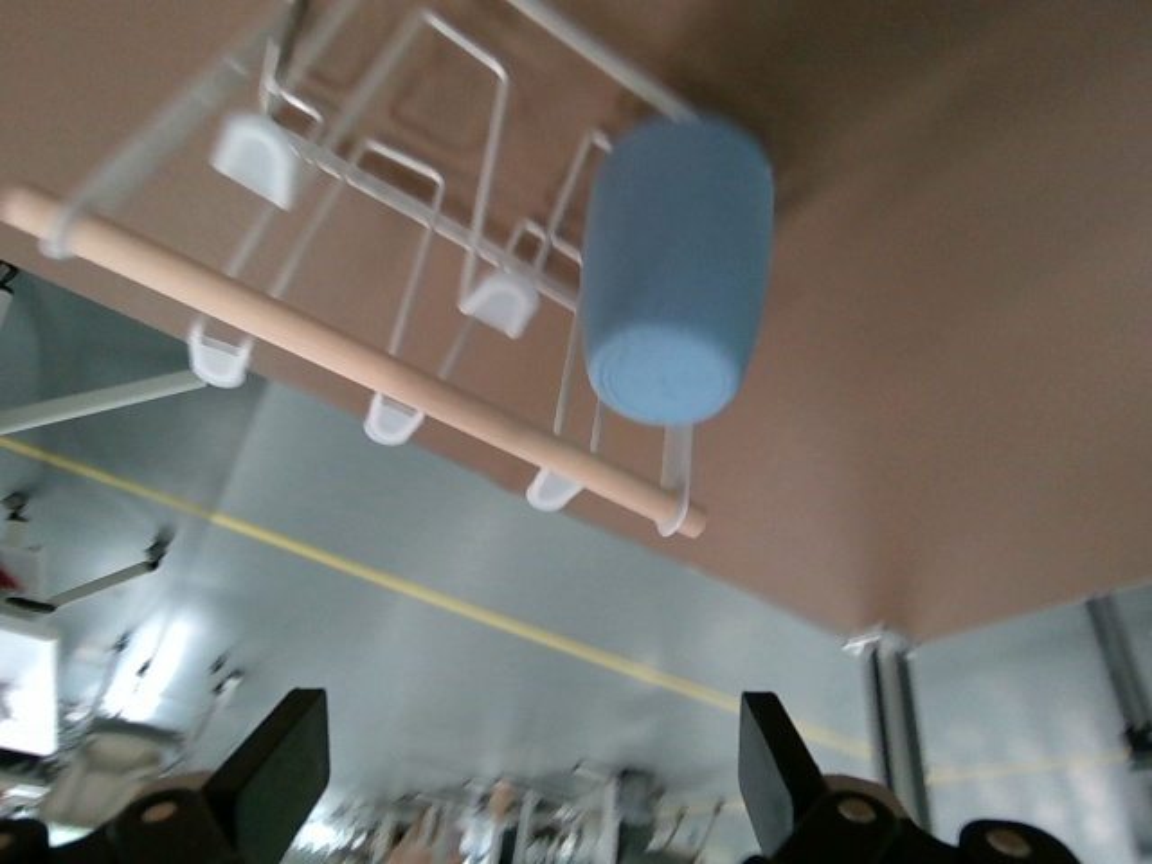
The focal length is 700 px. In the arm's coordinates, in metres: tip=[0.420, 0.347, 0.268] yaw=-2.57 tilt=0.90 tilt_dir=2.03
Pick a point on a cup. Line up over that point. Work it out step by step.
Cup: at (675, 269)
Going straight down, the gripper lands at: (624, 151)
Gap right in the image ≈ 0.025 m
Gap up in the image ≈ 0.000 m
Image right, in the arm's axes = (cos(yaw), sin(yaw)) = (cos(-2.57), sin(-2.57)) = (-0.841, -0.541)
Image up, in the arm's axes = (-sin(yaw), cos(yaw)) = (0.541, -0.841)
Move = gap right × image right + gap up × image up = 0.025 × (-0.841, -0.541) + 0.000 × (0.541, -0.841) = (-0.021, -0.014) m
Target = tip + move = (0.420, 0.347) + (-0.021, -0.014) = (0.399, 0.333) m
Length of the move = √((-0.021)² + (-0.014)²) = 0.025 m
Lined up to begin with (within 0.02 m)? 0.025 ≥ 0.02, so no
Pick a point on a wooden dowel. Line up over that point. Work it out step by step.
Wooden dowel: at (342, 342)
Going straight down, the gripper lands at: (624, 151)
Gap right in the image ≈ -0.082 m
Gap up in the image ≈ -0.001 m
Image right, in the arm's axes = (cos(yaw), sin(yaw)) = (cos(-2.57), sin(-2.57)) = (-0.841, -0.541)
Image up, in the arm's axes = (-sin(yaw), cos(yaw)) = (0.541, -0.841)
Move = gap right × image right + gap up × image up = -0.082 × (-0.841, -0.541) + (-0.001) × (0.541, -0.841) = (0.068, 0.045) m
Target = tip + move = (0.420, 0.347) + (0.068, 0.045) = (0.488, 0.392) m
Length of the move = √(0.068² + 0.045²) = 0.082 m
Lined up to begin with (within 0.02 m)? 0.082 ≥ 0.02, so no
